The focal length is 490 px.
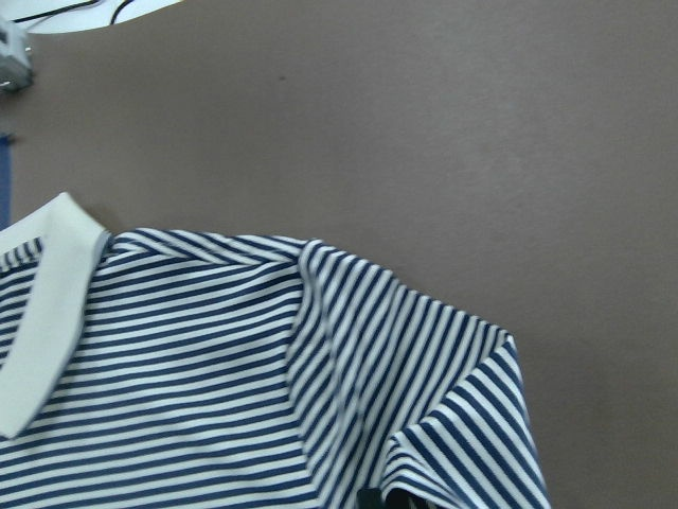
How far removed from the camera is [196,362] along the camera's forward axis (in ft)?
0.789

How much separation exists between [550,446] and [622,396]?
1.40 inches

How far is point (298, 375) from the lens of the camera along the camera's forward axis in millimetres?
224

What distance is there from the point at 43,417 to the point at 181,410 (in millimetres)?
79

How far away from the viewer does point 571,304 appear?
0.211 m

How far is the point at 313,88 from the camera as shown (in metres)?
0.269

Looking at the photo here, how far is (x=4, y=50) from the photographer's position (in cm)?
28.9

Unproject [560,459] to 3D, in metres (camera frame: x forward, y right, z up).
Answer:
(0.196, 0.089, -0.083)

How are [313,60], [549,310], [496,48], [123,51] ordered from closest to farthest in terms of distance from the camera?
[549,310]
[496,48]
[313,60]
[123,51]

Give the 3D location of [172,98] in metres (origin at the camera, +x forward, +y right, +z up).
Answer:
(0.289, -0.099, 0.091)

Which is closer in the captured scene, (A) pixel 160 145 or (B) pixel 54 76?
(A) pixel 160 145

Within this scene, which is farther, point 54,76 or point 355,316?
point 54,76

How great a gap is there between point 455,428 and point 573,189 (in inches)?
4.90

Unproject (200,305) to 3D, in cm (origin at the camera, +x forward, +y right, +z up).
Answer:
(24.8, -7.1, -2.7)

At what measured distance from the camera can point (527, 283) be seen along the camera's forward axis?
0.713 feet

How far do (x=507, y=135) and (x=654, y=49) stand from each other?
0.079 metres

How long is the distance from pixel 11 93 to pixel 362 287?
0.894 ft

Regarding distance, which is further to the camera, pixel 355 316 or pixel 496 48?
pixel 496 48

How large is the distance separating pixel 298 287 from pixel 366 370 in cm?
5.2

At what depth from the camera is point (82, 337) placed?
257 millimetres

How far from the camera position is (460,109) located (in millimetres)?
247

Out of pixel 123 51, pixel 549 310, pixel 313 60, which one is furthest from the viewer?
pixel 123 51

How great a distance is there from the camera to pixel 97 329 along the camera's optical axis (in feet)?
0.845
